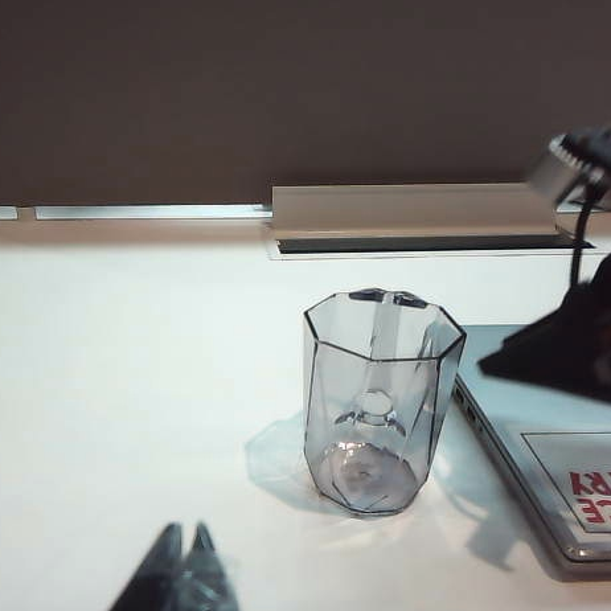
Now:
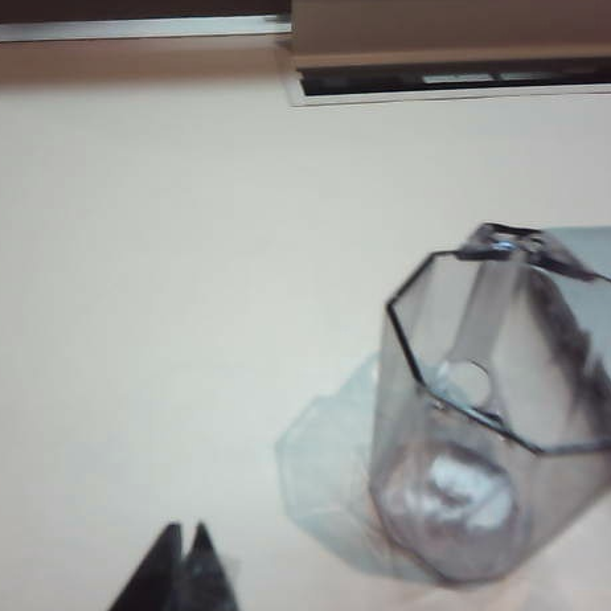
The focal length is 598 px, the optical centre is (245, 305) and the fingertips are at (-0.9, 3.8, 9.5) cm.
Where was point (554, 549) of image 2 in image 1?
[431, 499]
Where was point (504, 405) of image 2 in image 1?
[398, 408]
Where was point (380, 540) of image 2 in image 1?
[314, 494]
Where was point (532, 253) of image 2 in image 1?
[396, 296]
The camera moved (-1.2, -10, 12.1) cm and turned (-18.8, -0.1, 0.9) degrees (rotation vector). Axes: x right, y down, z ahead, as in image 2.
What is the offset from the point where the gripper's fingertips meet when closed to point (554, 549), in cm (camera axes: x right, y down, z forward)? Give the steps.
Same point in image 1: (431, 499)
Lens distortion: small
Corrected for the turn = (431, 499) rotated by (18.8, 0.1, -0.9) degrees = (425, 294)
Disparity in y = 294 - 549 = -255 px
Pixels from centre = 294 - 305 = -11 px
Depth = (focal length * move down - pixels from centre * move ahead) / disparity = (598 * (-10) - (-11) * 12.1) / (-255) = (-5980 - (-133.1)) / (-255) = -5846.9 / (-255) = 22.9 cm
Right of the camera = (x - centre x) * depth / focal length = (554 - 245) * 22.9 / 598 = 11.8 cm
Down from the camera = (y - centre y) * depth / focal length = (549 - 305) * 22.9 / 598 = 9.3 cm
From the fingertips = (right, down, depth) - fingertips = (11.8, 9.3, 22.9) - (-0.9, 3.8, 9.5) = (12.7, 5.5, 13.4) cm
Between the fingers? no
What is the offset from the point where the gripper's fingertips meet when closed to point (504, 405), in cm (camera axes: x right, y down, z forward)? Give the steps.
Same point in image 1: (398, 408)
Lens distortion: small
Corrected for the turn = (398, 408) rotated by (18.8, 0.1, -0.9) degrees = (399, 208)
Disparity in y = 208 - 405 = -197 px
Pixels from centre = 208 - 305 = -97 px
Depth = (focal length * move down - pixels from centre * move ahead) / disparity = (598 * (-10) - (-97) * 12.1) / (-197) = (-5980 - (-1173.7)) / (-197) = -4806.3 / (-197) = 24.4 cm
Right of the camera = (x - centre x) * depth / focal length = (504 - 245) * 24.4 / 598 = 10.6 cm
Down from the camera = (y - centre y) * depth / focal length = (405 - 305) * 24.4 / 598 = 4.1 cm
From the fingertips = (right, down, depth) - fingertips = (10.6, 4.1, 24.4) - (-0.9, 3.8, 9.5) = (11.5, 0.3, 14.9) cm
Between the fingers? no
